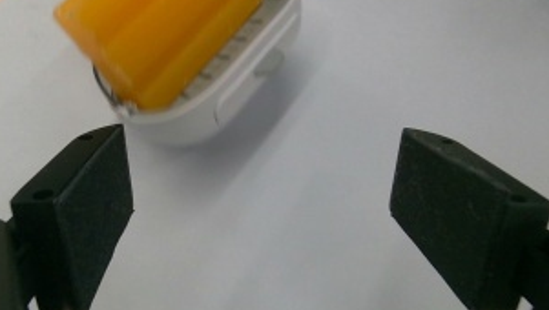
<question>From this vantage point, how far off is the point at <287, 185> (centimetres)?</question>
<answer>23.9 centimetres</answer>
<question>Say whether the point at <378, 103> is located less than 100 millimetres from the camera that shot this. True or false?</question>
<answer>false</answer>
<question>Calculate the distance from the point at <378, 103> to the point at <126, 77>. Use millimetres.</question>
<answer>160 millimetres</answer>
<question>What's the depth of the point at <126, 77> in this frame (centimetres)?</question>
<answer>19.5 centimetres</answer>
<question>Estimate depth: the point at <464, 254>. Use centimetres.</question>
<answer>8.9 centimetres</answer>
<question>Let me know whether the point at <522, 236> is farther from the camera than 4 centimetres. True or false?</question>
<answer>true</answer>
